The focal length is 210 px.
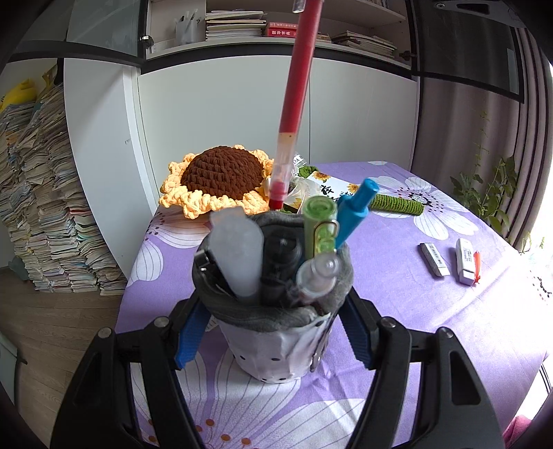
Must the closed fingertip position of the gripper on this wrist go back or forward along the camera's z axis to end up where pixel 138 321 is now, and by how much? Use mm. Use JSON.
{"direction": "forward", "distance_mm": 24}

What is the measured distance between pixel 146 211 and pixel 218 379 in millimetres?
604

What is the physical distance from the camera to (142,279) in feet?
0.657

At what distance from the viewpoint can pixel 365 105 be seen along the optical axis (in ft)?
2.081

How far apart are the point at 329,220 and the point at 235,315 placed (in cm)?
4.6

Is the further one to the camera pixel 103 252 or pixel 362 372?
pixel 103 252

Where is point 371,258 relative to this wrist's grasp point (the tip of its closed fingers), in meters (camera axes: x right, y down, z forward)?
(0.108, 0.003, 0.094)

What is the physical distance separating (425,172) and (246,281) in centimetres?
106.0

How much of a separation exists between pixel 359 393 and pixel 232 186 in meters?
0.271

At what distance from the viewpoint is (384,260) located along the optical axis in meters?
0.219

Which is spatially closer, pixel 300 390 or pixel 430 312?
pixel 300 390

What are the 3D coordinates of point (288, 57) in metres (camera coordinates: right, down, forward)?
(0.032, -0.508, 0.491)

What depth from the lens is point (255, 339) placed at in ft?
0.243

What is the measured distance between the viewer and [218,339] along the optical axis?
149 mm

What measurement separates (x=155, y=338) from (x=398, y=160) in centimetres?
100.4

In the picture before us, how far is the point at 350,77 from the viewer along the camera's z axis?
1.846 ft

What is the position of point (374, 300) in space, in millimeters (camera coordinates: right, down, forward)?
(91, 71, 176)

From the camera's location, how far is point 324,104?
0.604 meters

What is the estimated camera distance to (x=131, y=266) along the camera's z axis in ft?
2.163

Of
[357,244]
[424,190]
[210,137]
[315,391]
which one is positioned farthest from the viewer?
[210,137]

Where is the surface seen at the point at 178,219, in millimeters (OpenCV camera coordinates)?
(-153, -9, 303)

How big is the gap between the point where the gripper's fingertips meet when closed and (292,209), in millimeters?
145

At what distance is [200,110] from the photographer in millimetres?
521

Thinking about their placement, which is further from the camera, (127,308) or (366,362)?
(127,308)

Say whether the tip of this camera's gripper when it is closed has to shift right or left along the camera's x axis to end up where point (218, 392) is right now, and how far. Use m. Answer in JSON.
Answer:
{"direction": "left", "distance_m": 0.041}

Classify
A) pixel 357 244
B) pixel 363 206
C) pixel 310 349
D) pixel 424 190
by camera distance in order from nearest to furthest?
pixel 363 206 → pixel 310 349 → pixel 357 244 → pixel 424 190

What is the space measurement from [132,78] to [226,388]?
0.715 metres
